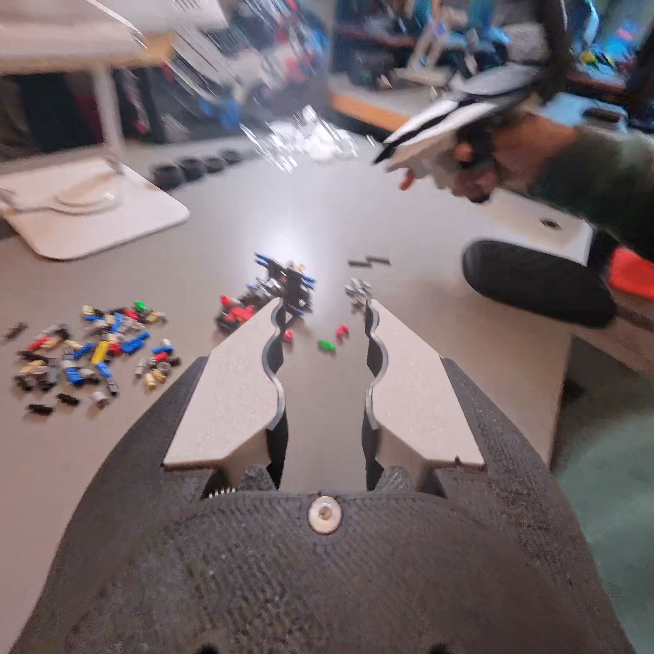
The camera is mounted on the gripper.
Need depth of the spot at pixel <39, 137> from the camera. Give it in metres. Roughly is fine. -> 1.43 m
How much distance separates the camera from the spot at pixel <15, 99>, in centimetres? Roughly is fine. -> 159 cm
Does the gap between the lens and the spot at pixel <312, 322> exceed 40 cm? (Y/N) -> N
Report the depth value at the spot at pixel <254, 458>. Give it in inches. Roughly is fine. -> 3 in
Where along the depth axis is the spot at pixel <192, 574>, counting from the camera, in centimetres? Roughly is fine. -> 4 cm
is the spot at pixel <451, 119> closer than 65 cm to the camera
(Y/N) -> Y
